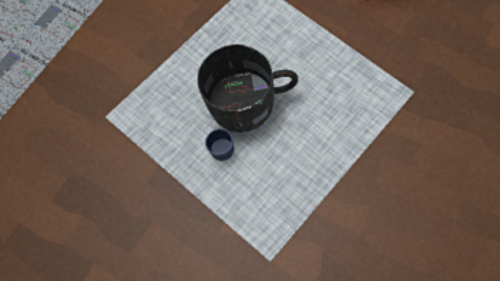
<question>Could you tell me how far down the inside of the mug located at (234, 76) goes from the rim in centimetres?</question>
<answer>7.2 cm.</answer>
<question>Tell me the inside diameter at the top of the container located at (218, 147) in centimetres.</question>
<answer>3.4 cm.</answer>
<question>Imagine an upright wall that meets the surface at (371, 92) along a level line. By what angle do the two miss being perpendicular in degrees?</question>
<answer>0°.</answer>
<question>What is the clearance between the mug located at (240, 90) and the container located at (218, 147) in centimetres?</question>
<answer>0.8 cm.</answer>
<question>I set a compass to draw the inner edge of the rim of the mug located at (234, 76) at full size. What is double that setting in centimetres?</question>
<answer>9.6 cm.</answer>
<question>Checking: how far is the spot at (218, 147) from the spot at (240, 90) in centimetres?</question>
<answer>8.9 cm.</answer>
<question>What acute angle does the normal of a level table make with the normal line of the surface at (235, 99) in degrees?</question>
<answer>0°.</answer>
